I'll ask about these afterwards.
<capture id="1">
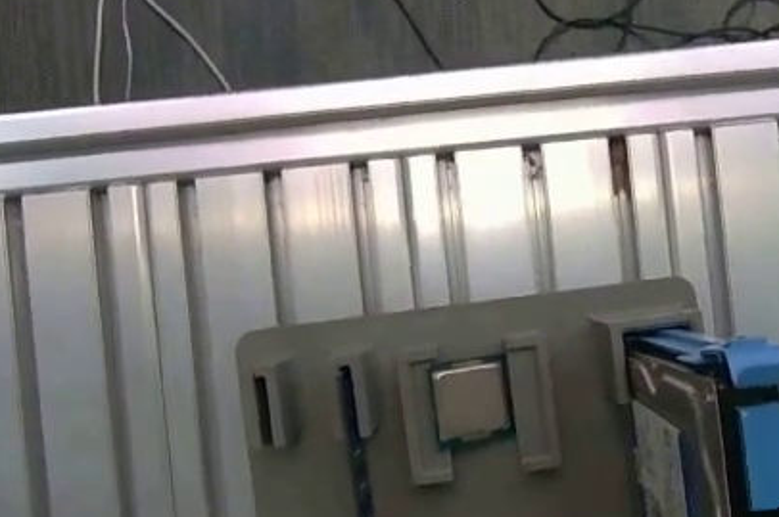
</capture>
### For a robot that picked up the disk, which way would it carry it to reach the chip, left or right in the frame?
Left.

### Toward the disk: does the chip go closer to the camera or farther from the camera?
Closer.

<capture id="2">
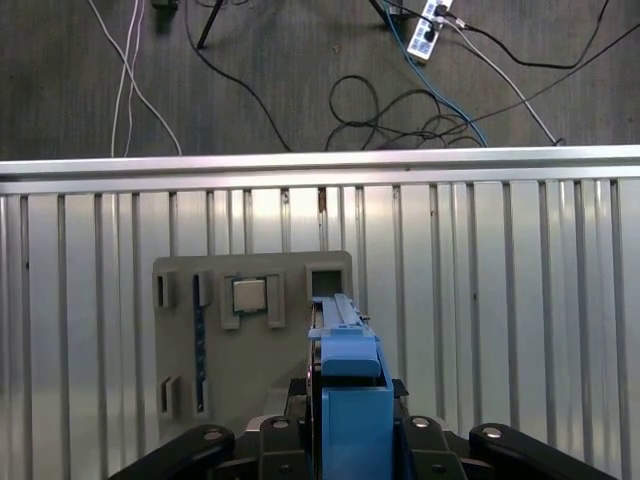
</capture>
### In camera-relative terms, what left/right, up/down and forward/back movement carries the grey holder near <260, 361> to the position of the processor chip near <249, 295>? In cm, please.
Left: 1 centimetre, then up: 7 centimetres, then back: 1 centimetre.

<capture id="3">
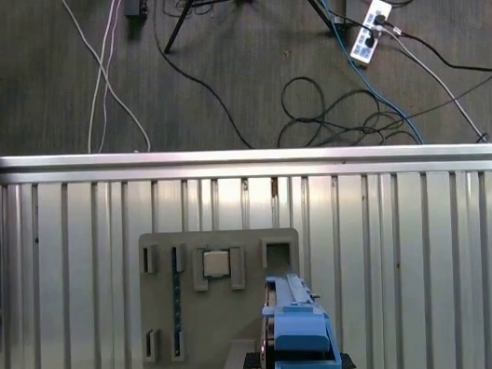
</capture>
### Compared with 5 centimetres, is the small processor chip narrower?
Yep.

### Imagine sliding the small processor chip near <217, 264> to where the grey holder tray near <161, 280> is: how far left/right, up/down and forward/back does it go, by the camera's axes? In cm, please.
Left: 7 centimetres, then down: 2 centimetres, then forward: 1 centimetre.

